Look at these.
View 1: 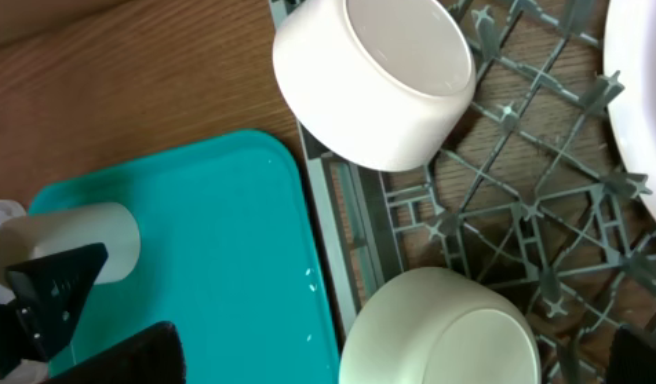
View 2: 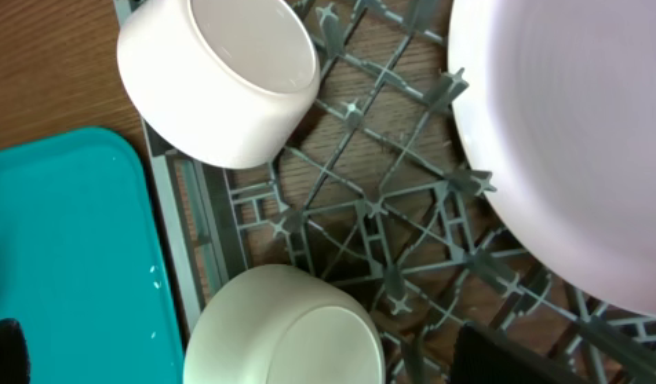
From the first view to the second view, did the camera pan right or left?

Right

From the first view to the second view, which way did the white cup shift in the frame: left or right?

Left

